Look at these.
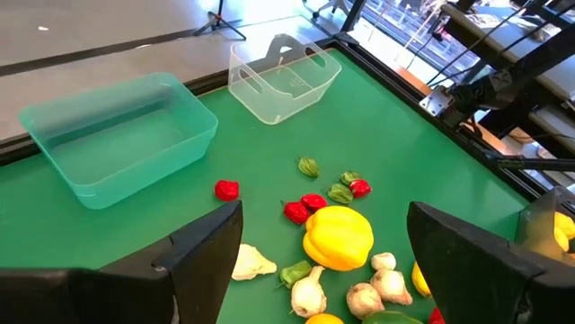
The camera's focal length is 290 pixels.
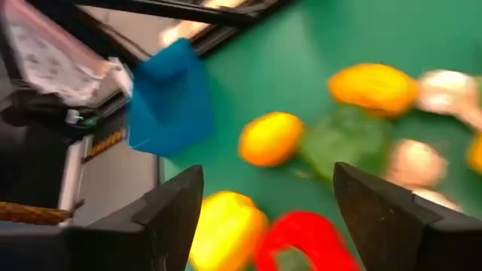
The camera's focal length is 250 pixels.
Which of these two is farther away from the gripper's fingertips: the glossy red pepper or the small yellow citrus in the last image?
small yellow citrus
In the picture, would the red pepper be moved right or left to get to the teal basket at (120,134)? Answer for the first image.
left
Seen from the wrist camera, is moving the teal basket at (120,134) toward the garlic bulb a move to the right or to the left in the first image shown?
right
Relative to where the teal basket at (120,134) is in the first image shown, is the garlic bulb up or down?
down
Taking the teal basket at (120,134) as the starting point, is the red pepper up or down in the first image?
down
